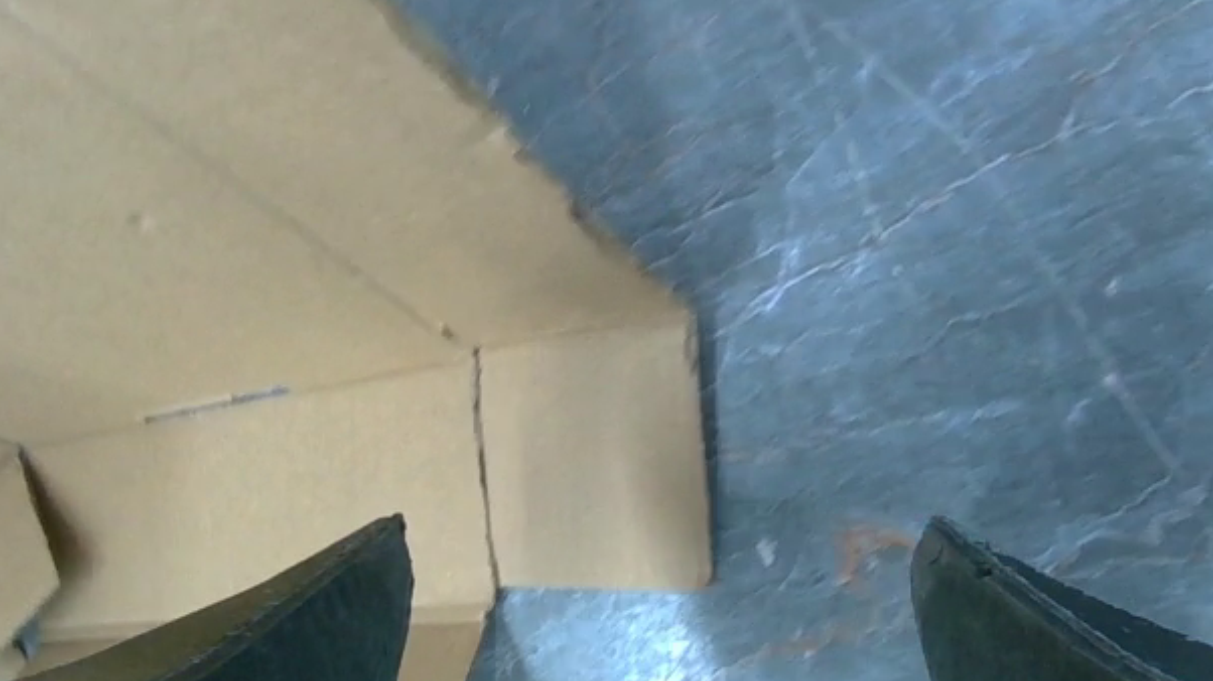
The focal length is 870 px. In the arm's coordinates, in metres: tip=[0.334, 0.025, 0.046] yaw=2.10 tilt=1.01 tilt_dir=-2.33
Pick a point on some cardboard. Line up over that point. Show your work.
Cardboard: at (218, 277)
Where the gripper would land: (734, 525)
Error right in the image ~ -0.091 m
Error up in the image ~ 0.051 m
Image right, in the arm's axes = (cos(yaw), sin(yaw)) = (cos(2.10), sin(2.10)) = (-0.505, 0.863)
Image up, in the arm's axes = (-sin(yaw), cos(yaw)) = (-0.863, -0.505)
Move = error right * image right + error up * image up = -0.091 * (-0.505, 0.863) + 0.051 * (-0.863, -0.505) = (0.002, -0.104) m
Target = tip + move = (0.334, 0.025) + (0.002, -0.104) = (0.336, -0.079) m
Length of the move = sqrt(0.002**2 + (-0.104)**2) = 0.104 m
Lined up to begin with (within 0.02 m)? 0.104 >= 0.02, so no
